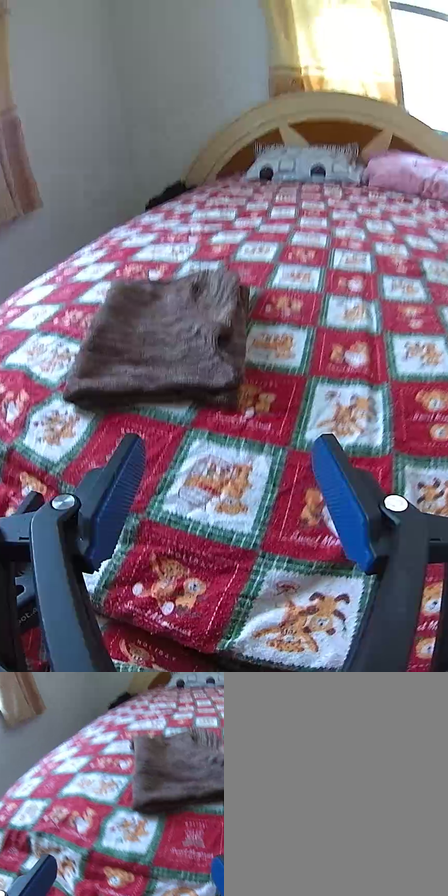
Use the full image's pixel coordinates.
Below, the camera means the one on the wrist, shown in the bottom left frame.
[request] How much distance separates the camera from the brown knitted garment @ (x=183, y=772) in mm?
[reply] 315 millimetres
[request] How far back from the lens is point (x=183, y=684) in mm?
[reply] 1350 millimetres
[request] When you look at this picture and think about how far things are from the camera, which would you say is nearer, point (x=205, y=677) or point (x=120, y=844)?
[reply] point (x=120, y=844)
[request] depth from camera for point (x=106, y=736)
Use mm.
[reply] 646 millimetres
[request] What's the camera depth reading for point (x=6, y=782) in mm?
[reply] 1229 millimetres
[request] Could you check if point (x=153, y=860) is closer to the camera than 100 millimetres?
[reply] no
